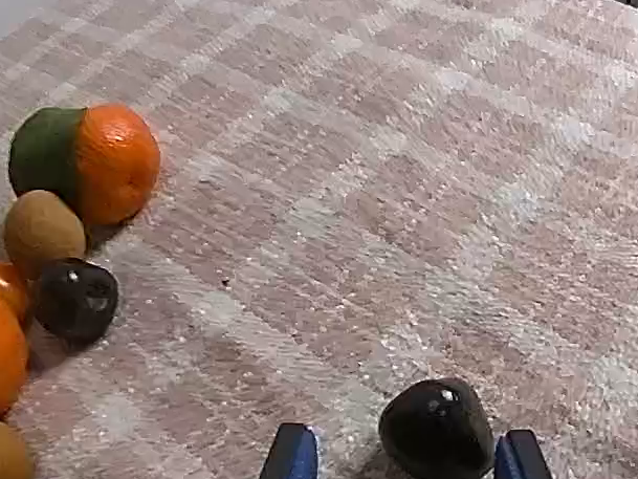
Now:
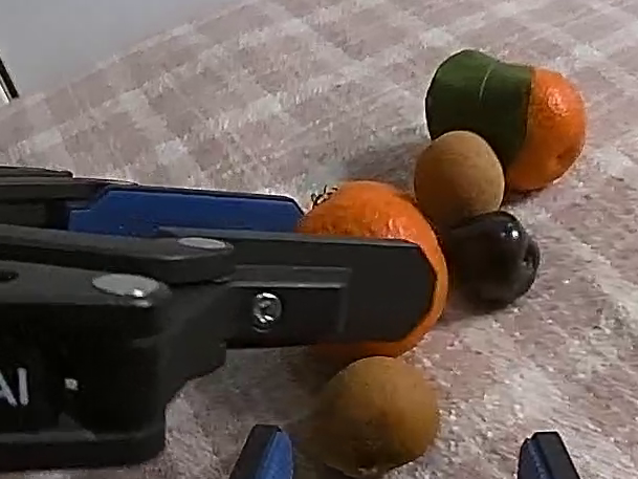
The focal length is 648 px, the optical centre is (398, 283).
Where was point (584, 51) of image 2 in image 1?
[191, 61]
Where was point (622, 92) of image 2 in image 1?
[224, 90]
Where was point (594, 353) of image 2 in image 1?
[170, 365]
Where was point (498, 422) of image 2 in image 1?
[83, 452]
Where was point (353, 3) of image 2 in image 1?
[4, 79]
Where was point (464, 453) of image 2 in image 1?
out of view
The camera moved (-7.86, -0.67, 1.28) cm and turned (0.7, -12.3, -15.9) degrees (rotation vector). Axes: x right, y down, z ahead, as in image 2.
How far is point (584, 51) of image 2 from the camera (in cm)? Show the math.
In image 1: (191, 61)
Lens distortion: too large to triangulate
Depth ≈ 24.3 cm
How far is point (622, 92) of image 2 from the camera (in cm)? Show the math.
In image 1: (224, 90)
Lens distortion: too large to triangulate
Depth ≈ 22.5 cm
